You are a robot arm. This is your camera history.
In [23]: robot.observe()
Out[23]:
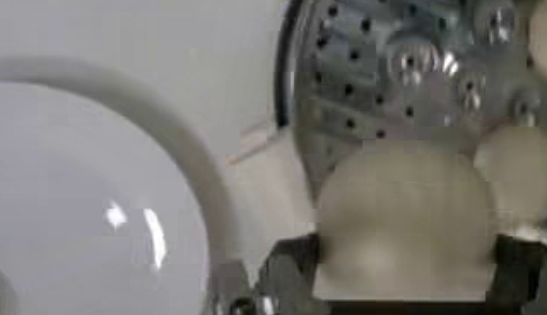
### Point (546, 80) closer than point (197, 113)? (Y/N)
Y

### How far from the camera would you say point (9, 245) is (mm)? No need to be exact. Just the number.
532

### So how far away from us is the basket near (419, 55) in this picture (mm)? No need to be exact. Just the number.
388

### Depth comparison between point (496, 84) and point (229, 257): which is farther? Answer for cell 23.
point (229, 257)

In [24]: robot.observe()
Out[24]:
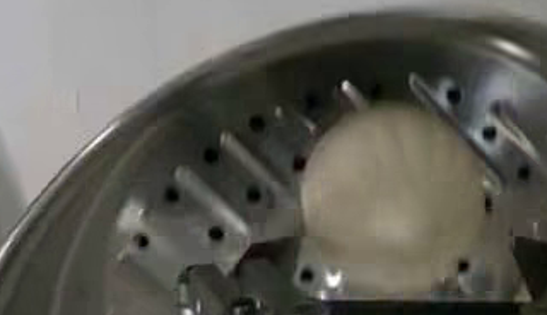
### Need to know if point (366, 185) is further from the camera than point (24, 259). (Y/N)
Y

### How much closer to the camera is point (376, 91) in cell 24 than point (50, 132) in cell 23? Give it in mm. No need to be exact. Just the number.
269

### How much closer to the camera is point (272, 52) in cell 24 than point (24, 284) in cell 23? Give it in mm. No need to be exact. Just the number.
373

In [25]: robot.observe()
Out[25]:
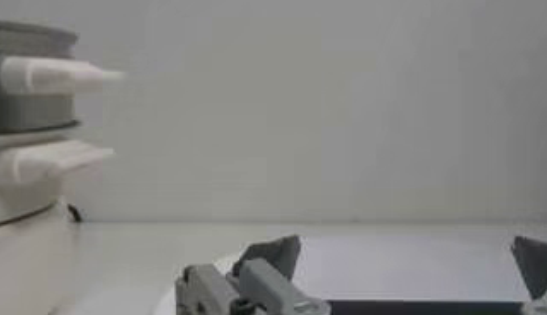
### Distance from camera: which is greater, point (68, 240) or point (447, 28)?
point (447, 28)

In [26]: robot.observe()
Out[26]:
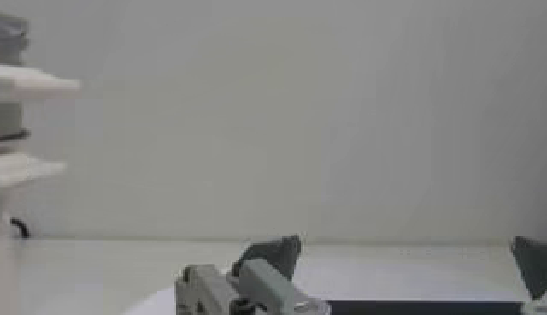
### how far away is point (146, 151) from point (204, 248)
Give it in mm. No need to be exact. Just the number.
142

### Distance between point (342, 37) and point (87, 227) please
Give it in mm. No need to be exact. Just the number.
388

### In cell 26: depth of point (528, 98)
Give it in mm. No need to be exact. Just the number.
682

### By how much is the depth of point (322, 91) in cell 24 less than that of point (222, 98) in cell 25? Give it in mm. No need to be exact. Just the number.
506

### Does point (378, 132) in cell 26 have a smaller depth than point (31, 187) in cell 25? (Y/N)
N

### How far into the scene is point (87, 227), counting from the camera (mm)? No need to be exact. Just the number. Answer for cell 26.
742

